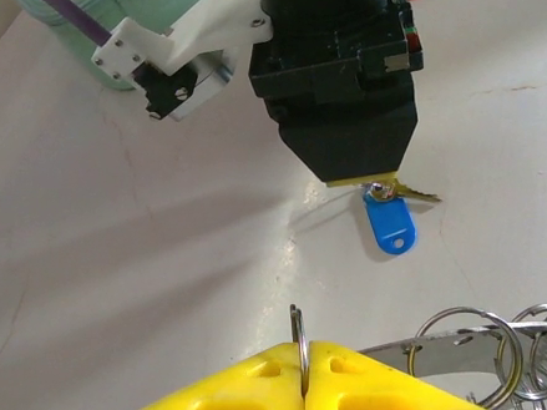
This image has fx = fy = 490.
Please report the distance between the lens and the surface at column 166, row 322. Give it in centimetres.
30.2 centimetres
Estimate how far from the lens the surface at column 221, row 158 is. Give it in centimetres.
35.0 centimetres
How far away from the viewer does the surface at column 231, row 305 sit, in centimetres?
28.9 centimetres
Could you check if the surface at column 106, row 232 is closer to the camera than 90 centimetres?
Yes
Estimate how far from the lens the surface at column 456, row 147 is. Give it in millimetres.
279 millimetres
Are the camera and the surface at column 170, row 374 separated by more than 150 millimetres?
Yes
